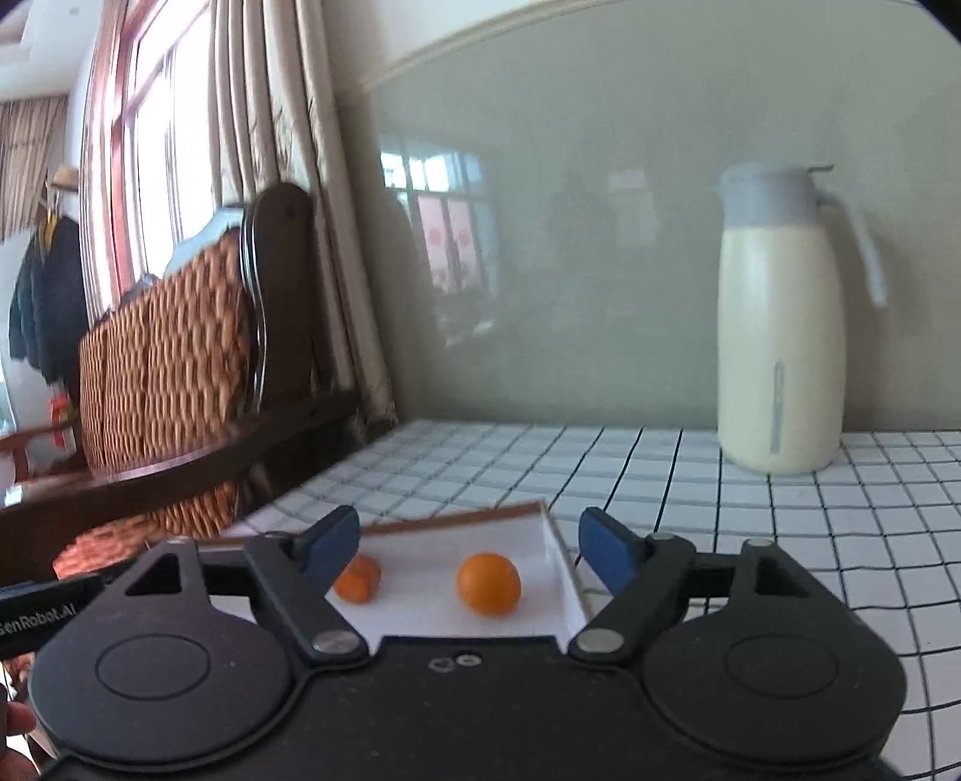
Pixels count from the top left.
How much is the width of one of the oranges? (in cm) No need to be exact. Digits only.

4

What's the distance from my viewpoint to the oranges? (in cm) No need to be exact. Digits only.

24

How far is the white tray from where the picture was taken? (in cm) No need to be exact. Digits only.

25

